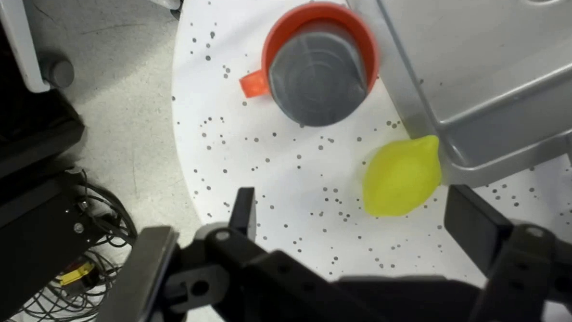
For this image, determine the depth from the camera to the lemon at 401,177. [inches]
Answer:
~7.8 in
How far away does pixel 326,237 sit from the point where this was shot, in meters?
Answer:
~0.263 m
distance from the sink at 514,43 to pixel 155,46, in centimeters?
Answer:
~71.0 cm
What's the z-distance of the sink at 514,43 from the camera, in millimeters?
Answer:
~245 mm
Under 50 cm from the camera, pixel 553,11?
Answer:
yes
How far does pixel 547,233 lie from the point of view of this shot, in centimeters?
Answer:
~11.4 cm
